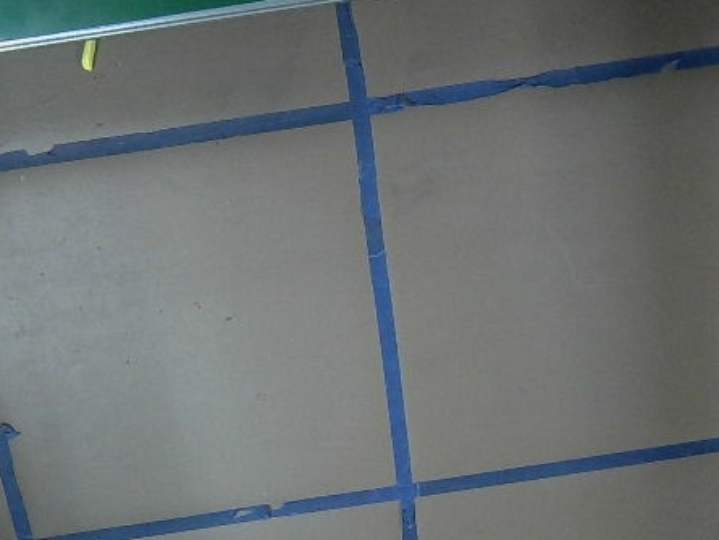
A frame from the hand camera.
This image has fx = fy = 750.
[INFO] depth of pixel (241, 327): 45.4 cm
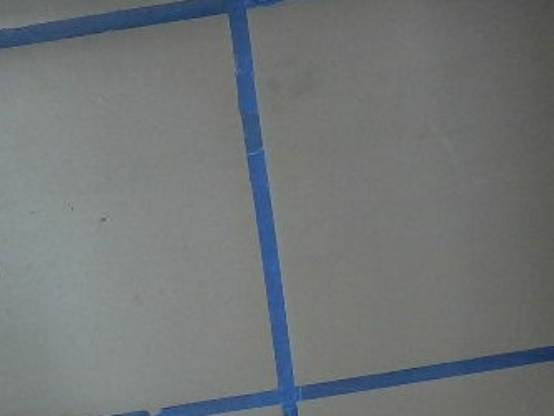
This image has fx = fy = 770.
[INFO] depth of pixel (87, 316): 46.2 cm
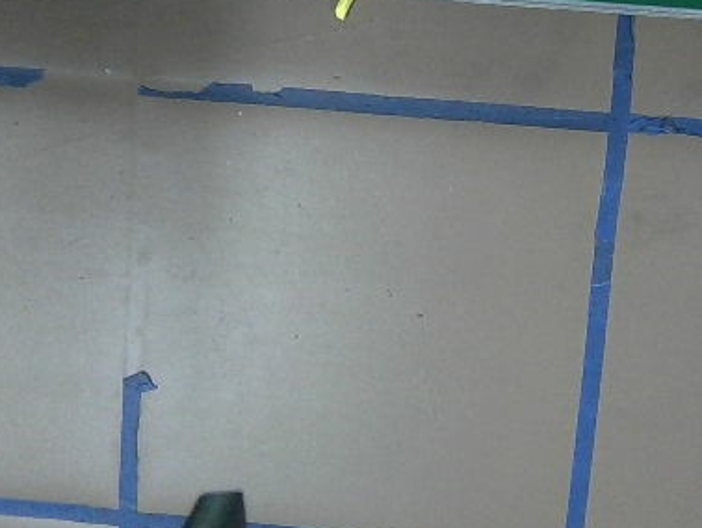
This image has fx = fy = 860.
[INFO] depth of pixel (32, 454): 51.5 cm
